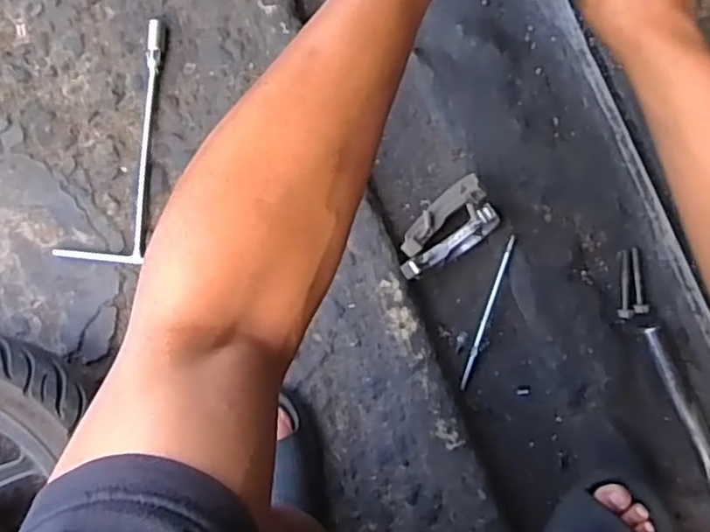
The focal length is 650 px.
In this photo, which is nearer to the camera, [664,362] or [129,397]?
[129,397]

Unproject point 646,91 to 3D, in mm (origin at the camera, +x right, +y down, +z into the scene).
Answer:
(173, -103, 384)

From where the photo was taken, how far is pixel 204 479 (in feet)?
0.80

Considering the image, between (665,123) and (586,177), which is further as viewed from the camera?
(586,177)

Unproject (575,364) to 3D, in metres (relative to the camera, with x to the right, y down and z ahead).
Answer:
(0.243, 0.108, 0.715)

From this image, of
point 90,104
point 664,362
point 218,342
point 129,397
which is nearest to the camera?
point 129,397

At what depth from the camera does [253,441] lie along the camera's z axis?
0.878 ft

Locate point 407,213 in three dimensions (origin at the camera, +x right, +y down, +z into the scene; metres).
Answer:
(0.061, -0.061, 0.763)

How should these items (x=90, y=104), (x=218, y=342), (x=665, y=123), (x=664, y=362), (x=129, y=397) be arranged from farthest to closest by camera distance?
(x=90, y=104)
(x=664, y=362)
(x=665, y=123)
(x=218, y=342)
(x=129, y=397)

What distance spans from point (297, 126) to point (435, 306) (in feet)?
1.55

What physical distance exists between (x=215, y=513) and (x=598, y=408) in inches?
22.36

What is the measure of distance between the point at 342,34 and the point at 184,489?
0.738ft

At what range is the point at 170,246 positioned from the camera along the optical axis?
29.8 cm

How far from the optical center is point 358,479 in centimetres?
70.8

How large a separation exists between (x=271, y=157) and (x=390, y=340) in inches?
17.35

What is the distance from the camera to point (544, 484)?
2.363 ft

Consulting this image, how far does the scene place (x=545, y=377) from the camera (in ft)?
2.41

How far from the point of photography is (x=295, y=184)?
1.021ft

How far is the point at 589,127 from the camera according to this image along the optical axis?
2.415 ft

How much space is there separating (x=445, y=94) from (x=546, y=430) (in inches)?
15.65

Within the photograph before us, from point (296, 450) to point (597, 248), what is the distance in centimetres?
39.9

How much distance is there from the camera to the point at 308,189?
31.6cm
